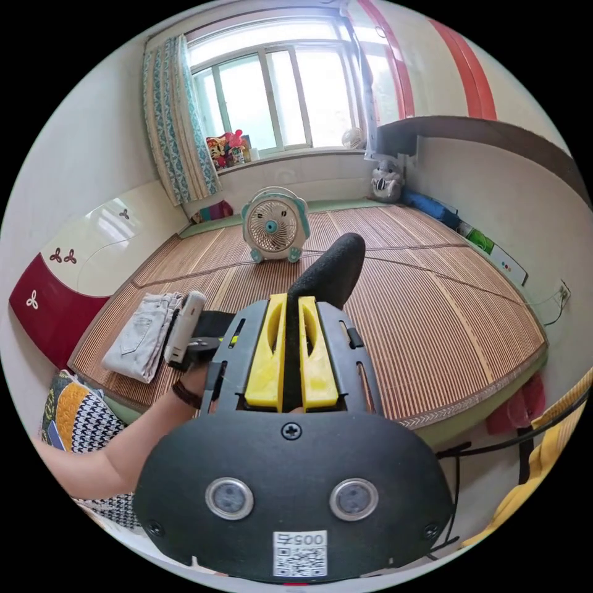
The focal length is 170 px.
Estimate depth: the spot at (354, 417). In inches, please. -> About 1.9in.
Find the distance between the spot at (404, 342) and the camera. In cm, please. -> 40.8cm or so.
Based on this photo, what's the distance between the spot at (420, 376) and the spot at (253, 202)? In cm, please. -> They're about 84.6cm apart.
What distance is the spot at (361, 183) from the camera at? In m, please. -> About 1.390m.
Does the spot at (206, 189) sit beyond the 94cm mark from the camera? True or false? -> true
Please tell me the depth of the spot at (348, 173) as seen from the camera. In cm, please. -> Approximately 134.6cm.
